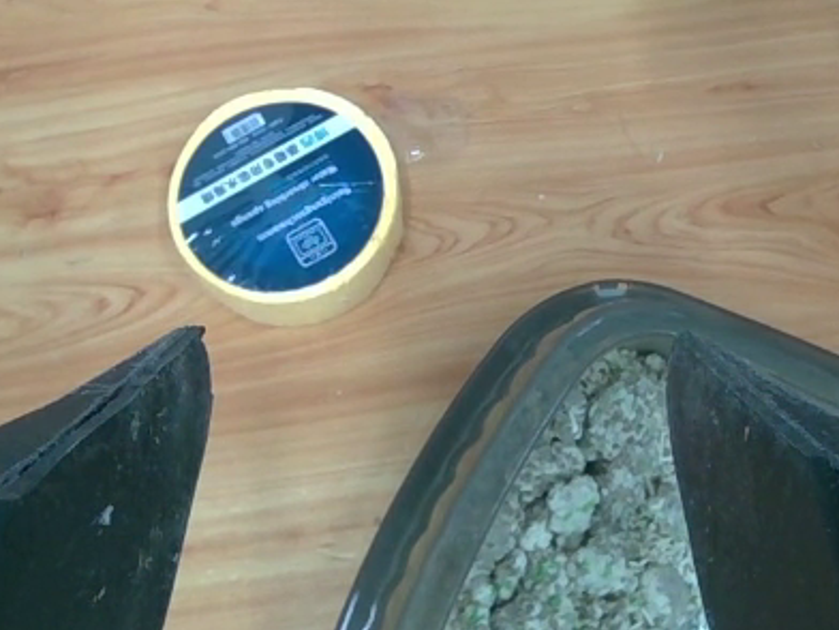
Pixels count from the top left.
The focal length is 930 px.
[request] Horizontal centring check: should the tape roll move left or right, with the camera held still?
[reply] right
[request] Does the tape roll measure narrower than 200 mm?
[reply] Yes.
